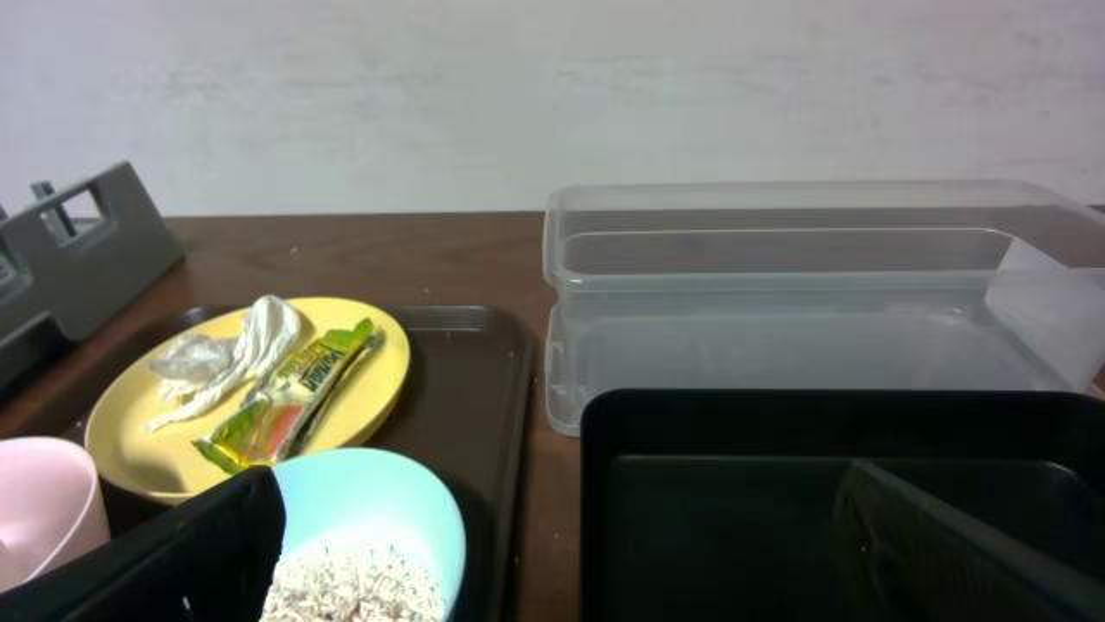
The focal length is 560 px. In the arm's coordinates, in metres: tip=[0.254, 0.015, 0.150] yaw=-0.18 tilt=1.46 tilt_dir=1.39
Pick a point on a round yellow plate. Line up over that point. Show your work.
Round yellow plate: pixel (151, 463)
Spot straight below the gripper: below the image
Gap right in the image ~ -0.229 m
Gap up in the image ~ 0.156 m
Image right, in the arm's axes = (cos(yaw), sin(yaw)) = (cos(-0.18), sin(-0.18)) = (0.984, -0.179)
Image up, in the arm's axes = (-sin(yaw), cos(yaw)) = (0.179, 0.984)
Move = gap right * image right + gap up * image up = -0.229 * (0.984, -0.179) + 0.156 * (0.179, 0.984) = (-0.197, 0.194) m
New position = tip + move = (0.254, 0.015) + (-0.197, 0.194) = (0.057, 0.209) m
Length of the move = sqrt((-0.197)**2 + 0.194**2) = 0.276 m
Lined up already (within 0.02 m)? 0.276 >= 0.02, so no
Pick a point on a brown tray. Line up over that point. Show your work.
Brown tray: pixel (454, 424)
Spot straight below the gripper: below the image
Gap right in the image ~ -0.066 m
Gap up in the image ~ 0.190 m
Image right, in the arm's axes = (cos(yaw), sin(yaw)) = (cos(-0.18), sin(-0.18)) = (0.984, -0.179)
Image up, in the arm's axes = (-sin(yaw), cos(yaw)) = (0.179, 0.984)
Move = gap right * image right + gap up * image up = -0.066 * (0.984, -0.179) + 0.190 * (0.179, 0.984) = (-0.031, 0.199) m
New position = tip + move = (0.254, 0.015) + (-0.031, 0.199) = (0.223, 0.214) m
Length of the move = sqrt((-0.031)**2 + 0.199**2) = 0.201 m
Lined up already (within 0.02 m)? 0.201 >= 0.02, so no
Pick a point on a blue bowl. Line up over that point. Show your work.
Blue bowl: pixel (363, 493)
Spot straight below the gripper: below the image
Gap right in the image ~ -0.093 m
Gap up in the image ~ 0.112 m
Image right, in the arm's axes = (cos(yaw), sin(yaw)) = (cos(-0.18), sin(-0.18)) = (0.984, -0.179)
Image up, in the arm's axes = (-sin(yaw), cos(yaw)) = (0.179, 0.984)
Move = gap right * image right + gap up * image up = -0.093 * (0.984, -0.179) + 0.112 * (0.179, 0.984) = (-0.071, 0.127) m
New position = tip + move = (0.254, 0.015) + (-0.071, 0.127) = (0.183, 0.142) m
Length of the move = sqrt((-0.071)**2 + 0.127**2) = 0.145 m
Lined up already (within 0.02 m)? 0.145 >= 0.02, so no
